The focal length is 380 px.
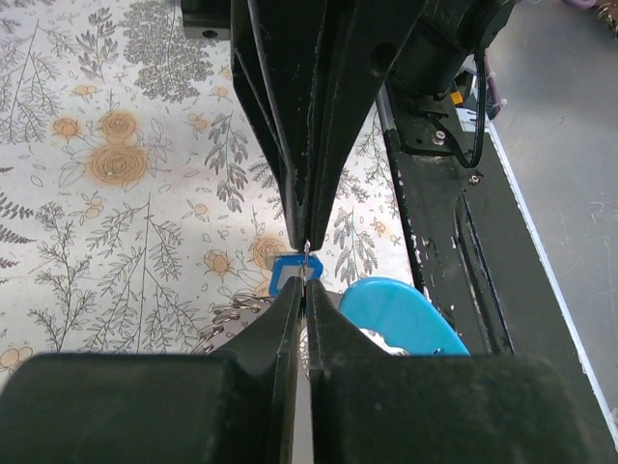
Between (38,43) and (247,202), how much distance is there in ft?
0.823

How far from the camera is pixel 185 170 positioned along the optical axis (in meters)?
0.306

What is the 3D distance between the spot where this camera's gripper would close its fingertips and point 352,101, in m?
0.071

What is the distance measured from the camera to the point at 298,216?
0.454 feet

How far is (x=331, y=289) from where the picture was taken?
281 millimetres

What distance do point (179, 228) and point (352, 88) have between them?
207mm

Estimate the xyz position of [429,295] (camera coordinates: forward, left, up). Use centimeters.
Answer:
(29.4, -9.2, -4.6)

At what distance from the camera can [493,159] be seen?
1.243ft

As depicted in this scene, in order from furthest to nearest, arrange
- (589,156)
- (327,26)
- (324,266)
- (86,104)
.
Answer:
(589,156) → (86,104) → (324,266) → (327,26)

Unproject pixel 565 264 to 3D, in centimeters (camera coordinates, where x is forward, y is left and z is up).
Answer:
(33.4, -22.8, -2.5)

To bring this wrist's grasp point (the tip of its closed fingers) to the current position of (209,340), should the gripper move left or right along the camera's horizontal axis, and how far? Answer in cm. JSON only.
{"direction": "left", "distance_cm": 6.3}

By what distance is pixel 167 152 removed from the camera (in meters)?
0.311

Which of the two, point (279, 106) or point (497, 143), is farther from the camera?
point (497, 143)

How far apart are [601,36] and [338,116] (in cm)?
66.8

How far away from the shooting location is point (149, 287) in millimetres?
254

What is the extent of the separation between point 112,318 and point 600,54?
0.688m

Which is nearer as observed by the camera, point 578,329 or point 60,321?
point 60,321

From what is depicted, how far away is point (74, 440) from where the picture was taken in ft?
0.099

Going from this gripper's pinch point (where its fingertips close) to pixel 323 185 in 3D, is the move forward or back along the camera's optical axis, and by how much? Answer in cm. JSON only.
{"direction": "back", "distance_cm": 1.9}

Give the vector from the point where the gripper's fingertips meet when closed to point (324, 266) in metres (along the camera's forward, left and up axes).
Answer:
(0.140, -0.014, -0.004)

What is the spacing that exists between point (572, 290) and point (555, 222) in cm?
7.0

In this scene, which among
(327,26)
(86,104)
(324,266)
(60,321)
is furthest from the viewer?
(86,104)

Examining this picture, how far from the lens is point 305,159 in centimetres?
12.3

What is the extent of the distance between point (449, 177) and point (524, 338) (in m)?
0.156

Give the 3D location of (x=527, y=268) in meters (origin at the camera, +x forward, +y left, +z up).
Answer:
(0.321, -0.187, -0.027)

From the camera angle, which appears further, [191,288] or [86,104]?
[86,104]

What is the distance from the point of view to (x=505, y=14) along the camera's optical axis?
0.990 feet
